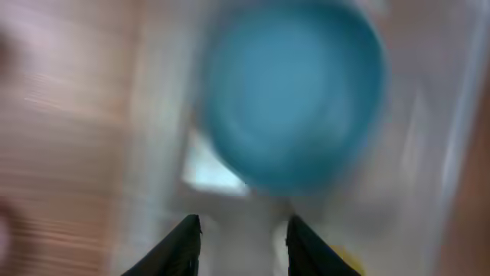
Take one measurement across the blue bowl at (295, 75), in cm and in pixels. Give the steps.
Physical size ≈ 21.6 cm
Edges: (205, 96), (381, 100)
Size in pixels = √((381 − 205)² + (100 − 96)²) = 176 px
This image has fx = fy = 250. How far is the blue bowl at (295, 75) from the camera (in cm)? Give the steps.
Distance from the camera = focal length × physical size / size in pixels = 250 × 21.6 / 176 = 30.7 cm
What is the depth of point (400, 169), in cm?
37.4
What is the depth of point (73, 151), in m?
0.273
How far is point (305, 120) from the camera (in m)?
0.307
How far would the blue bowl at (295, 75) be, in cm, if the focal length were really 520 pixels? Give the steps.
Distance from the camera = focal length × physical size / size in pixels = 520 × 21.6 / 176 = 63.8 cm
